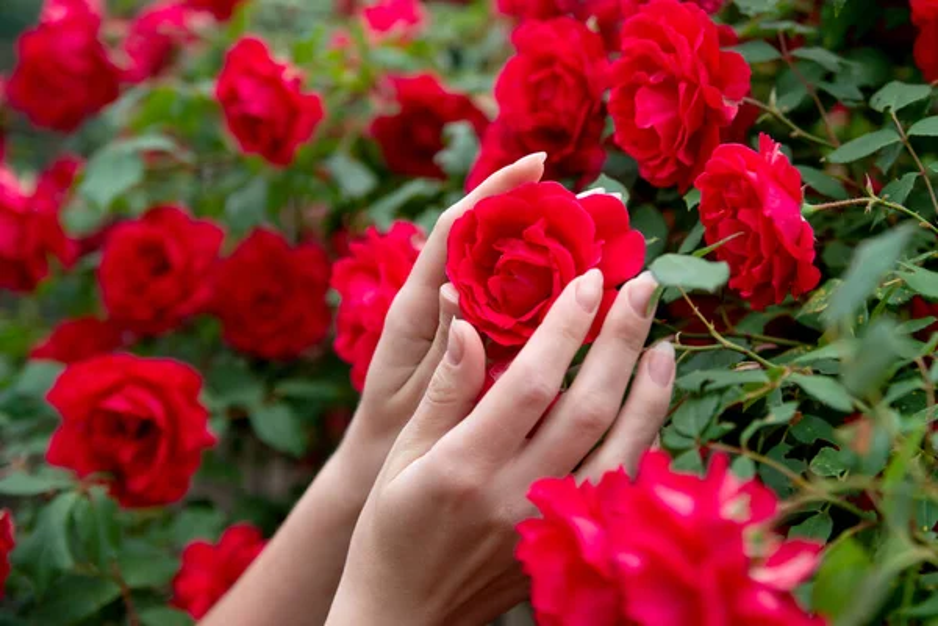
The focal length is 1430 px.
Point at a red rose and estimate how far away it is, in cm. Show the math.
Pixel: (537, 255)
Edges: (454, 285), (627, 223)
Size in the image = sqrt((627 - 454)^2 + (285 - 223)^2) = 184 px
Actual size ≈ 7.1 cm
Depth = focal length * actual size / size in the image = 1430 * 7.1 / 184 = 55.2 cm
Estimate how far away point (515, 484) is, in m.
0.550
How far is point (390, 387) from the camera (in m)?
0.634
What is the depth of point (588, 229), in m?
0.535
